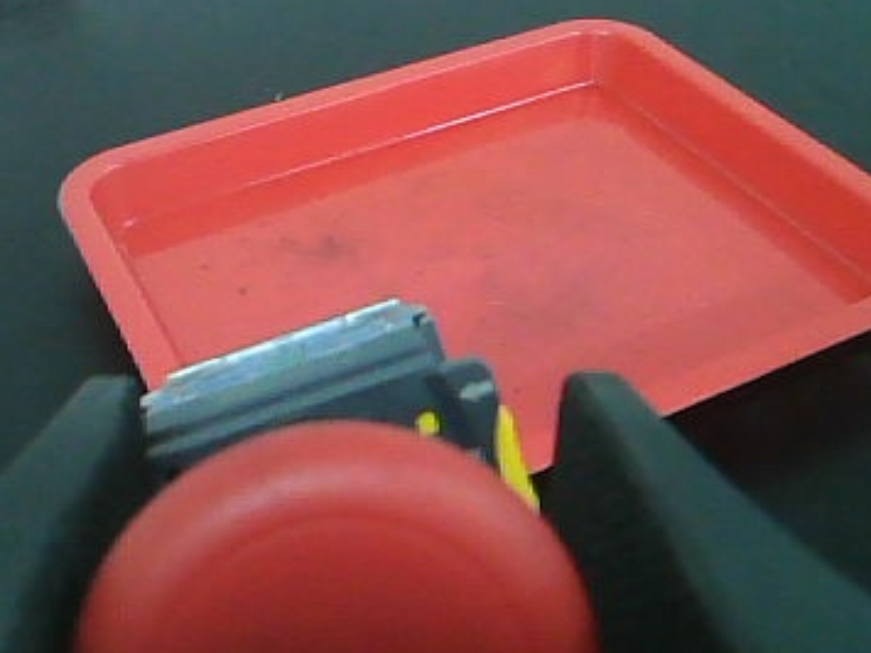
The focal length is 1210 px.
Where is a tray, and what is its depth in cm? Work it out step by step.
Pixel: (587, 202)
Edge pixels: (135, 361), (846, 161)
Span in pixels = sqrt((846 - 135)^2 + (361 - 161)^2) = 739 px
Actual span ≈ 33.1 cm
Depth = focal length * actual span / span in pixels = 1210 * 33.1 / 739 = 54.2 cm
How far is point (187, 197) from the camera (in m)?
0.596
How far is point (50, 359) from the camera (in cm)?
51.5
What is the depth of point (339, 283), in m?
0.546
